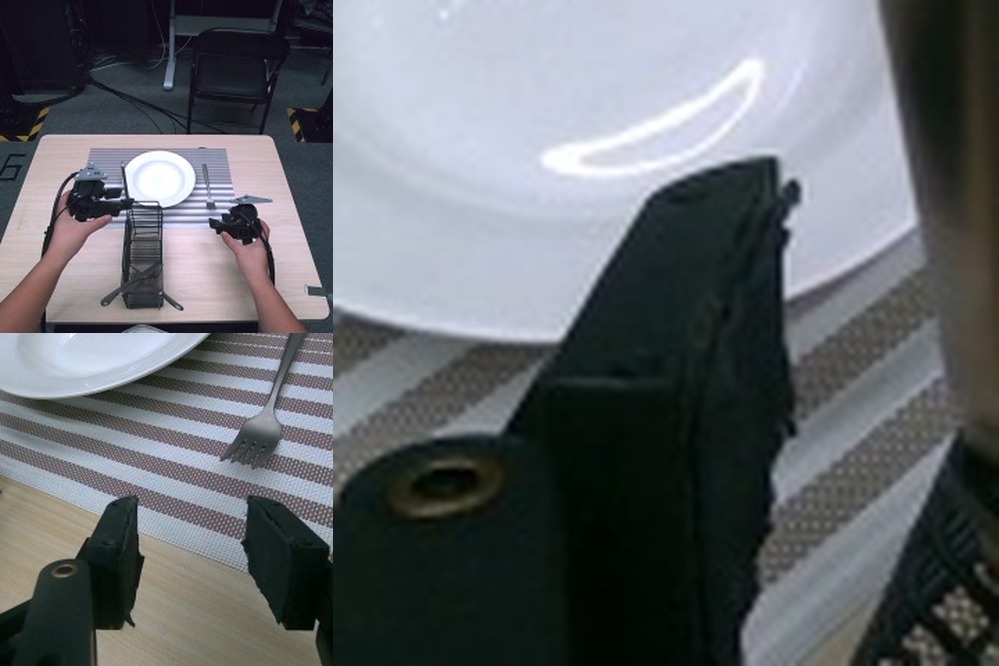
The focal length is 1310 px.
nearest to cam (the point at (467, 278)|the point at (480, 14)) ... the point at (467, 278)
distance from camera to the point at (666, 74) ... 31.3 cm
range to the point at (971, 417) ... 12.2 cm
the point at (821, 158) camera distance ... 28.2 cm
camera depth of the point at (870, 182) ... 26.8 cm
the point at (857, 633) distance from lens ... 25.7 cm
